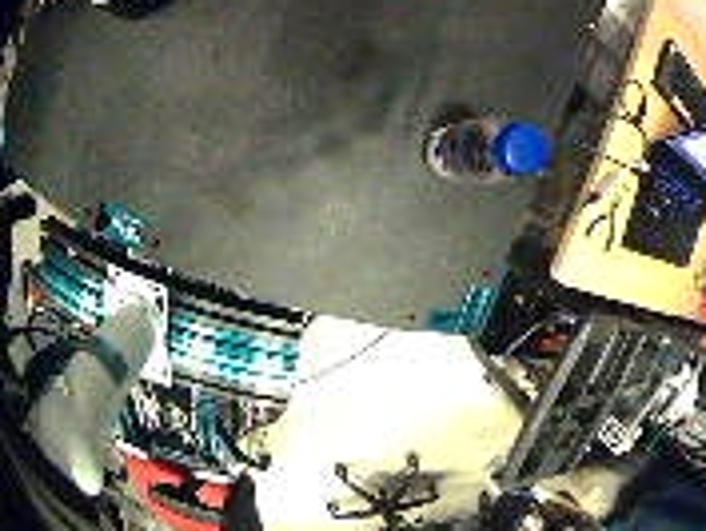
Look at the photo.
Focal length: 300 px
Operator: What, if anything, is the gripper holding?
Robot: Nothing.
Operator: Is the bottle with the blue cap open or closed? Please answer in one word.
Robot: Closed.
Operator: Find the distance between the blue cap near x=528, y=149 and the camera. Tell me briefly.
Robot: Roughly 7.3 inches.
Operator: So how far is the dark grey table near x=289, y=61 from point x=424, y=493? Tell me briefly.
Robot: About 100.1 inches.
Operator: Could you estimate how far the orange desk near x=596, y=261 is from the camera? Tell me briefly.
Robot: That's 17.3 inches.
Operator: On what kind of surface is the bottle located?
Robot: The bottle is on a plain, dark grey surface.
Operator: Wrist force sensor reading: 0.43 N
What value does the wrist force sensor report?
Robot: The wrist force sensor reports 0.43 N.
